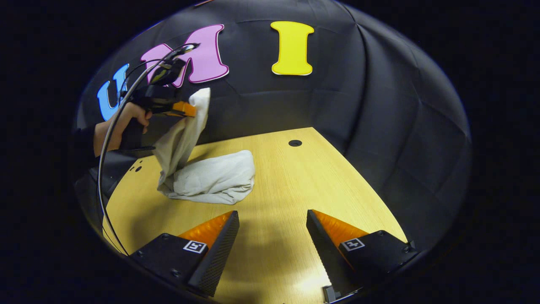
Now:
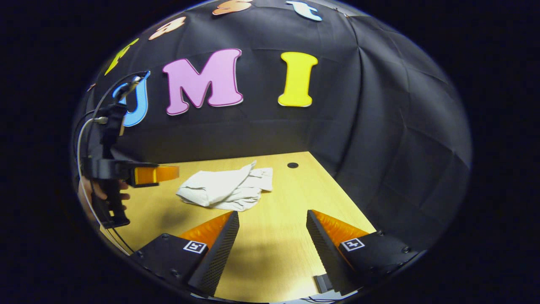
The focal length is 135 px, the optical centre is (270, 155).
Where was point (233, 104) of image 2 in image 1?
[218, 77]
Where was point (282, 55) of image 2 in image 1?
[272, 24]
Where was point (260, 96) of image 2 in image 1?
[250, 66]
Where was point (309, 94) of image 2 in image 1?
[308, 62]
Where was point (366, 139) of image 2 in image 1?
[378, 113]
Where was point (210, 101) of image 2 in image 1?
[191, 78]
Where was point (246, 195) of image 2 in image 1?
[235, 183]
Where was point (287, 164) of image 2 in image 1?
[289, 142]
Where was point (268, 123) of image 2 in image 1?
[262, 95]
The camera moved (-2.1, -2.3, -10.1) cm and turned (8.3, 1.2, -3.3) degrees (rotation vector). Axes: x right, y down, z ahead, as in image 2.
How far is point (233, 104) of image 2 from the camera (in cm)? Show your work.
Match in image 1: (218, 77)
Lens distortion: too large to triangulate
Depth ~ 54.3 cm
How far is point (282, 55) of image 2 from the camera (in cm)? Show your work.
Match in image 1: (272, 24)
Lens distortion: too large to triangulate
Depth ~ 43.3 cm
